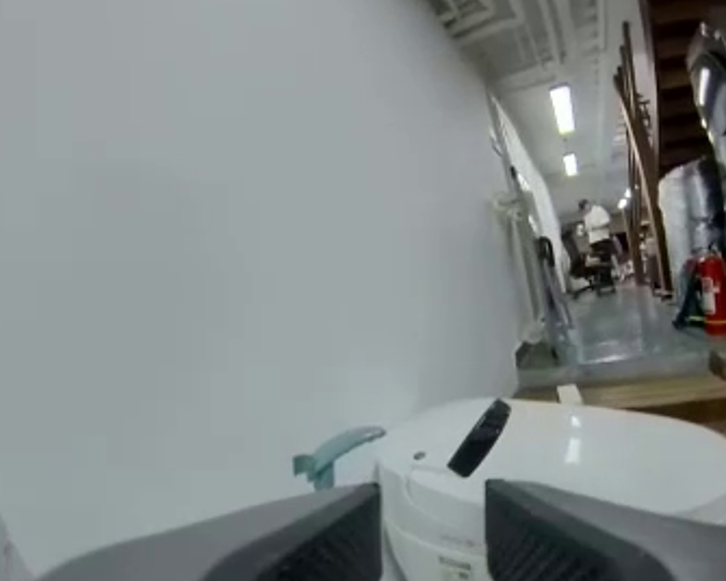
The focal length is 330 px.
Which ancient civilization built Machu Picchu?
The Inca
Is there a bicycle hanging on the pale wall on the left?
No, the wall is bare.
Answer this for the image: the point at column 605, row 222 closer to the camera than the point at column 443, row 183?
No.
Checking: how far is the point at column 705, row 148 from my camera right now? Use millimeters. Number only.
1754
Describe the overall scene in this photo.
The camera looks past two dark gripper fingers at a glossy white rounded object with a black piece on top, next to a plain pale wall. Beyond it is an indoor work area with bright ceiling lights and a grey floor. A person in a light top stands in the background, and a red cylinder is at the right edge.
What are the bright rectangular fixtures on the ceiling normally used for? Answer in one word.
Lighting
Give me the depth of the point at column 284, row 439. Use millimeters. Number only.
466
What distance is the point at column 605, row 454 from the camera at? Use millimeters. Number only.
397
